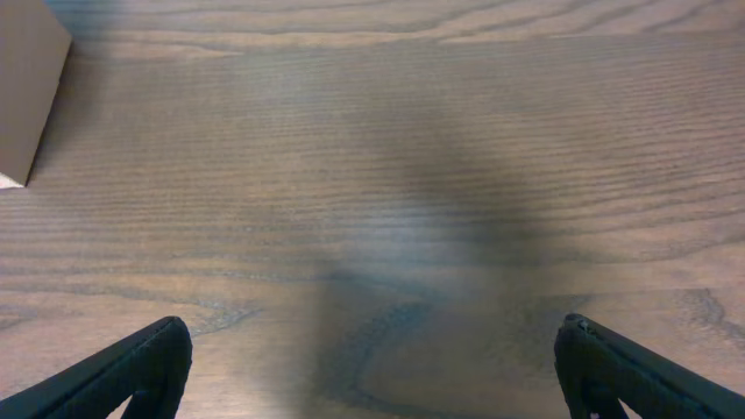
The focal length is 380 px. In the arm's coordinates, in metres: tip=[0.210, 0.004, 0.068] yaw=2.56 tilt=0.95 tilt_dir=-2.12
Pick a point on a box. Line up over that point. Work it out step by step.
Box: at (35, 38)
Going straight down, the gripper lands at: (376, 378)
Gap right in the image ≈ -0.222 m
Gap up in the image ≈ 0.199 m
Image right, in the arm's axes = (cos(yaw), sin(yaw)) = (cos(2.56), sin(2.56)) = (-0.836, 0.549)
Image up, in the arm's axes = (-sin(yaw), cos(yaw)) = (-0.549, -0.836)
Move = gap right * image right + gap up * image up = -0.222 * (-0.836, 0.549) + 0.199 * (-0.549, -0.836) = (0.076, -0.288) m
Goal = tip + move = (0.210, 0.004) + (0.076, -0.288) = (0.286, -0.284) m
Distance to move = sqrt(0.076^2 + (-0.288)^2) = 0.298 m
Lined up before the move (within 0.02 m)? 0.298 >= 0.02, so no
